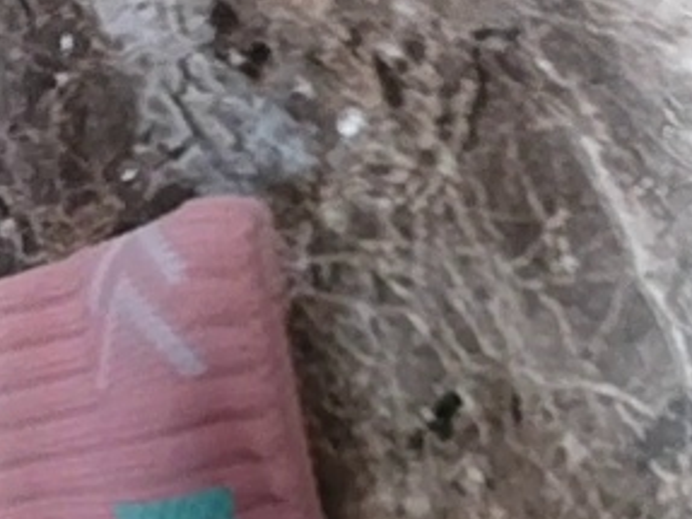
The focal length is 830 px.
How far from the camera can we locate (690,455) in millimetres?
85

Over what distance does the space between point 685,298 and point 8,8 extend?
0.09 m

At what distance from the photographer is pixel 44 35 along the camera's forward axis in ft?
0.34

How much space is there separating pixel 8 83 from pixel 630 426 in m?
0.09

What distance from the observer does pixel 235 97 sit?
0.10 m

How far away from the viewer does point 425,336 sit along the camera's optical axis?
92 millimetres

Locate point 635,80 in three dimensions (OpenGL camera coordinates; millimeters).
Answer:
(32, 20, -88)

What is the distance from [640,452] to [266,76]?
6.1 cm

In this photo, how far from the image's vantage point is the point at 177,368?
89 mm

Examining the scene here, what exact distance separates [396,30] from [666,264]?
40 millimetres

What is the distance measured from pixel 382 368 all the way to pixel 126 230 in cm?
3.6

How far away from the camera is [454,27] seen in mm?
92

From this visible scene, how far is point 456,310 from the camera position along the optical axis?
0.299 ft

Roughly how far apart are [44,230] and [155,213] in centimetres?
1.6

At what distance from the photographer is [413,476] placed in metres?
0.09

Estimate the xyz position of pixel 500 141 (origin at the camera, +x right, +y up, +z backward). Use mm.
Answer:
(17, 13, -91)

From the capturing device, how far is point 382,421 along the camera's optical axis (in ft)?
0.30

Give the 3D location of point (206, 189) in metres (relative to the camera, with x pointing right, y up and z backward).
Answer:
(-0.017, 0.008, -0.097)
